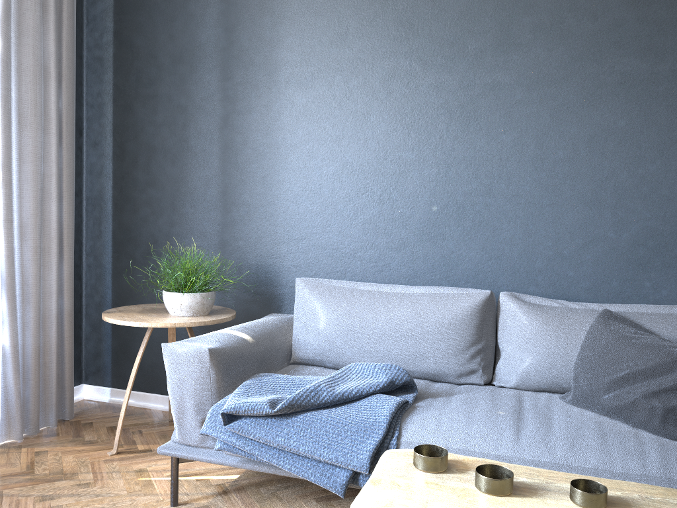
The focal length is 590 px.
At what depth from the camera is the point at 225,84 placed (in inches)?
117

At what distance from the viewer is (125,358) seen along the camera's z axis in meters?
3.26

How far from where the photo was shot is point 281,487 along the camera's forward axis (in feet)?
7.57

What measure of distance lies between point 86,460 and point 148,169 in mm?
1491

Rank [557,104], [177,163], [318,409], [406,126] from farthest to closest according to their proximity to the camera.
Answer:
[177,163] > [406,126] > [557,104] > [318,409]

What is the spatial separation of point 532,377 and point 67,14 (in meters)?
2.68

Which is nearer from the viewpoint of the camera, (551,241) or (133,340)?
(551,241)

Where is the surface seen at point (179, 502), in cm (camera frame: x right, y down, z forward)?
(-58, 88, 216)

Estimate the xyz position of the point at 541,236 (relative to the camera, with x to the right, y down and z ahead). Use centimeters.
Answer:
(88, -12, 256)

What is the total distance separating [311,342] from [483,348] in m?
0.71

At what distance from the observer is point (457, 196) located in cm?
266

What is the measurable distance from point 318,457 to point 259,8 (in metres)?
2.18

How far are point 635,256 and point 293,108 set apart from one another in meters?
1.69

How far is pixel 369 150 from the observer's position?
277 cm

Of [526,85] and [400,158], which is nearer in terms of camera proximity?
[526,85]

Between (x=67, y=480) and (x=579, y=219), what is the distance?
2.35m

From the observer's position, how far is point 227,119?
9.81ft

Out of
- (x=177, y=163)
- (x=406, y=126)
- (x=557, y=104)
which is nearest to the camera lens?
(x=557, y=104)

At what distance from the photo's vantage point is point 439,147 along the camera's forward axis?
267 centimetres

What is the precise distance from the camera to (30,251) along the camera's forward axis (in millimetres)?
2698

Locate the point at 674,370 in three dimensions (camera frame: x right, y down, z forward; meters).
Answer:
(1.04, 0.33, 1.82)

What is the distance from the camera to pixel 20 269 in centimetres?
269
